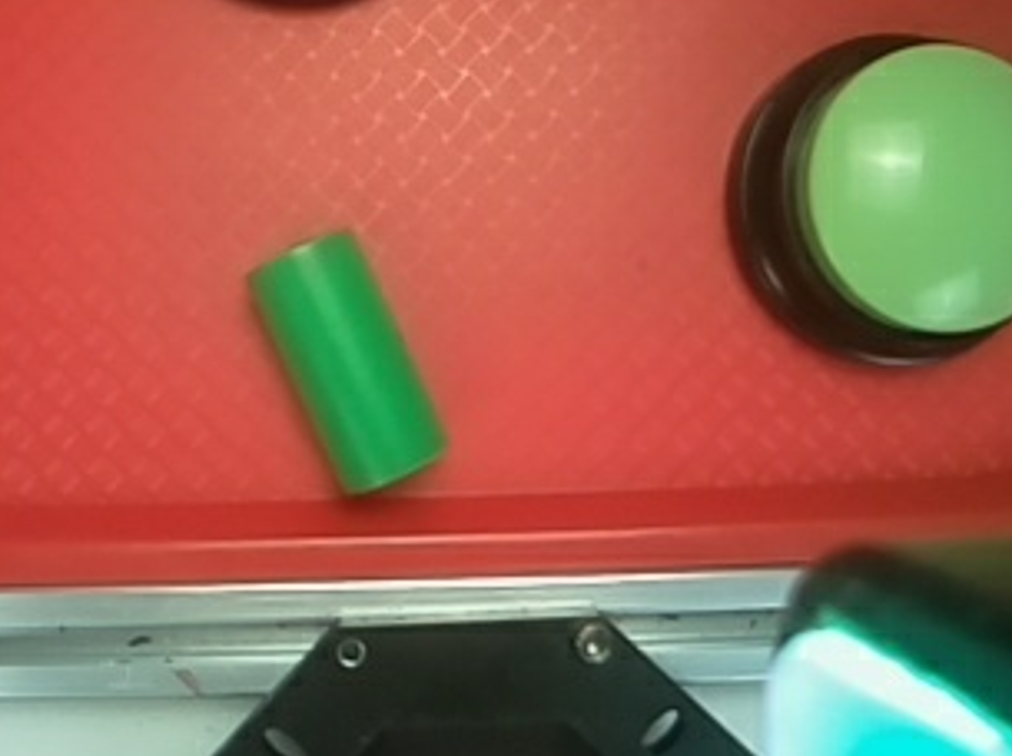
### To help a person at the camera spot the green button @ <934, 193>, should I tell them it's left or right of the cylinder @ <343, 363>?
Right.

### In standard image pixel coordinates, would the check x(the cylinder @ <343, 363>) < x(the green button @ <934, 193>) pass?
Yes.

